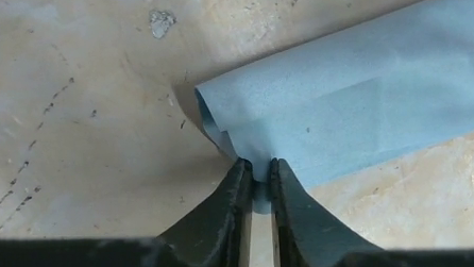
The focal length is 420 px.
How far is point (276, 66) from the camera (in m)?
0.146
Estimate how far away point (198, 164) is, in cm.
14.7
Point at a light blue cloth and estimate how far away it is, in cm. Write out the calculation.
Pixel: (385, 88)
Opposite edges: (343, 30), (388, 159)
Apparent size = √((388 - 343)² + (159 - 30)²) = 137 px
True size ≈ 5.7 cm
Depth = focal length × true size / apparent size = 420 × 5.7 / 137 = 17.5 cm
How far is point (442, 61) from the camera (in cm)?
16.8
